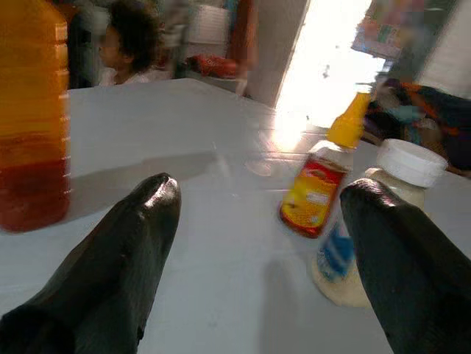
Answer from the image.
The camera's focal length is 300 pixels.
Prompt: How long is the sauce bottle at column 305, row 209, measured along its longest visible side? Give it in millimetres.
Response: 155

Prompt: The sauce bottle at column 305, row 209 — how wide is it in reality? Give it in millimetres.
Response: 43

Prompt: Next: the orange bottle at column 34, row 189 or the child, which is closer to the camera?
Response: orange bottle

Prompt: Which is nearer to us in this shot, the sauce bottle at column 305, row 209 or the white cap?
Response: white cap

